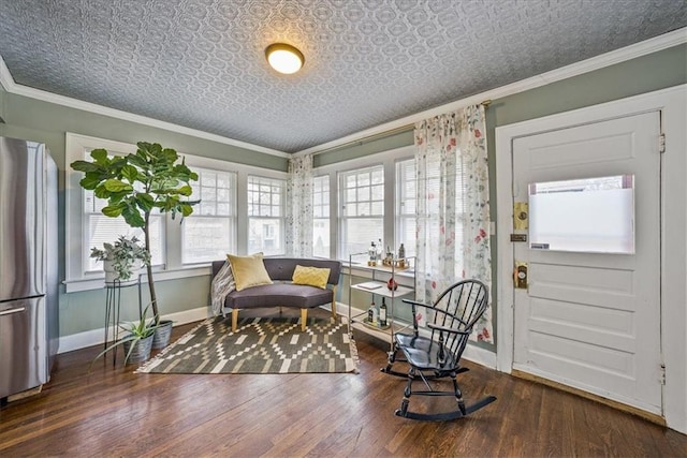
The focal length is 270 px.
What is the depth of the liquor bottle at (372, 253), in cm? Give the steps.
Edge pixels: (372, 241), (372, 266)
True size ≈ 31.9 cm
Size in the image = 266 − 241 = 25 px
Depth = focal length × true size / size in the image = 270 × 31.9 / 25 = 344.5 cm
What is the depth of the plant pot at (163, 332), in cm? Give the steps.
Edge pixels: (165, 319), (159, 349)
True size ≈ 33.0 cm
Size in the image = √((165 − 159)² + (349 − 319)²) = 31 px
Depth = focal length × true size / size in the image = 270 × 33.0 / 31 = 287.4 cm
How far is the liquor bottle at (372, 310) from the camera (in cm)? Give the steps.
Edge pixels: (372, 299), (372, 323)
True size ≈ 27.0 cm
Size in the image = 323 − 299 = 24 px
Depth = focal length × true size / size in the image = 270 × 27.0 / 24 = 303.8 cm
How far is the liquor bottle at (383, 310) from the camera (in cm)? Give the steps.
Edge pixels: (383, 297), (383, 327)
True size ≈ 32.7 cm
Size in the image = 327 − 297 = 30 px
Depth = focal length × true size / size in the image = 270 × 32.7 / 30 = 294.3 cm
